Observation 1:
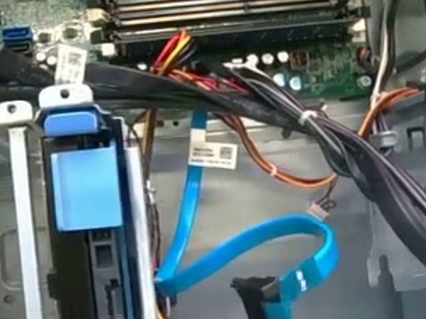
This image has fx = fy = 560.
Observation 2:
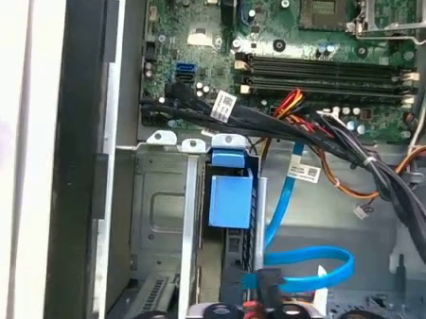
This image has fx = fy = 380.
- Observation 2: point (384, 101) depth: 329 millimeters
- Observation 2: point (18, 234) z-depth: 359 millimeters
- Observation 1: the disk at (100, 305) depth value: 182 millimeters
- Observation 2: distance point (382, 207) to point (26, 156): 337 millimeters
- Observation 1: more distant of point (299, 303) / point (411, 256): point (299, 303)
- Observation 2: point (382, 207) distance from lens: 345 millimeters
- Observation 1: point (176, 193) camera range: 338 millimeters
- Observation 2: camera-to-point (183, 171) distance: 347 millimeters
